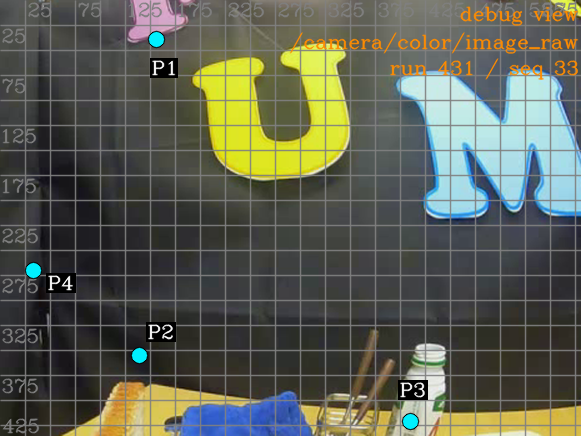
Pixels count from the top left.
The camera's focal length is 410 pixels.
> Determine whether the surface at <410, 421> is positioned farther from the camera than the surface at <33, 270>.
No
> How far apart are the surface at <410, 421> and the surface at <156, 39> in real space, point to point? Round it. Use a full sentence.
The distance separating the surface at <410, 421> and the surface at <156, 39> is roughly 96 cm.
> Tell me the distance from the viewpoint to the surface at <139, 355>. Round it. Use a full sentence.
From where the picture was taken, the surface at <139, 355> is about 75 cm away.
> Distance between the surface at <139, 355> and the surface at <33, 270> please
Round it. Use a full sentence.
Measured in 3D, the distance from the surface at <139, 355> to the surface at <33, 270> is 35 cm.
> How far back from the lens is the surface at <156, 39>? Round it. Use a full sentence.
Seen from the camera, the surface at <156, 39> lies at a depth of 86 cm.
